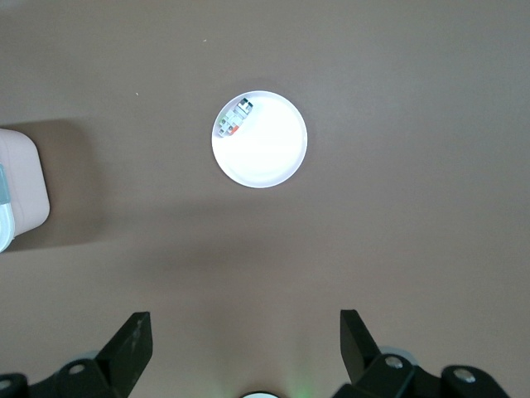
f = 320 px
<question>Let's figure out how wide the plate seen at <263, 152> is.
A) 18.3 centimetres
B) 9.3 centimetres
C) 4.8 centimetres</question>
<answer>A)</answer>
